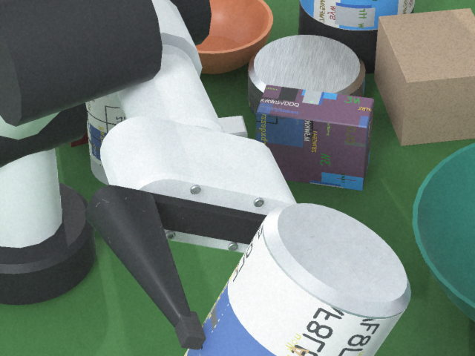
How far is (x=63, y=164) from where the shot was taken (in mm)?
959

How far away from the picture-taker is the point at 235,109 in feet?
3.304

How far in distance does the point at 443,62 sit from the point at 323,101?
0.096m

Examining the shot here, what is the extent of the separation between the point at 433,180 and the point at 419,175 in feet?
0.287

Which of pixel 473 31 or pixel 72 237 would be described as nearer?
pixel 72 237

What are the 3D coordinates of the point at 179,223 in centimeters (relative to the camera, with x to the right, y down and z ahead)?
(-2.6, 2.1, 62.5)

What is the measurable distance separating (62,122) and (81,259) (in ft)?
0.348

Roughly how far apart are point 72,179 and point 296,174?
15.5 cm

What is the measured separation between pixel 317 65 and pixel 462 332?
24.6 cm

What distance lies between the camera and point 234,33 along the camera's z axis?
106.9 cm

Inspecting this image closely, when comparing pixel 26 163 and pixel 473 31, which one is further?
pixel 473 31

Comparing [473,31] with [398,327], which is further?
[473,31]

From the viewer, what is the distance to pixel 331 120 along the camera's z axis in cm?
90.5

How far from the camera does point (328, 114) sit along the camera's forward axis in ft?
2.986

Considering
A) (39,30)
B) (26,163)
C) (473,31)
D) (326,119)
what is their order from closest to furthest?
(39,30) → (26,163) → (326,119) → (473,31)

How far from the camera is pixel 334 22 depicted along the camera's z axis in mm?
1015

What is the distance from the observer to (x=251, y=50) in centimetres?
101.1

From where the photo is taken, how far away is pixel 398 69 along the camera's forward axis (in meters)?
0.955

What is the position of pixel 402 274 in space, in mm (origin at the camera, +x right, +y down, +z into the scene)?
(66, 38, 548)

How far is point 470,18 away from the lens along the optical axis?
39.18 inches

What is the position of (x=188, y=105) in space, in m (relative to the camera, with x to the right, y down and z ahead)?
(-0.024, -0.035, 0.669)

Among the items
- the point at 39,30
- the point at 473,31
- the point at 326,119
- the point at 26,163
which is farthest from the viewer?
the point at 473,31

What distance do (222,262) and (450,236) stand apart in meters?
0.147
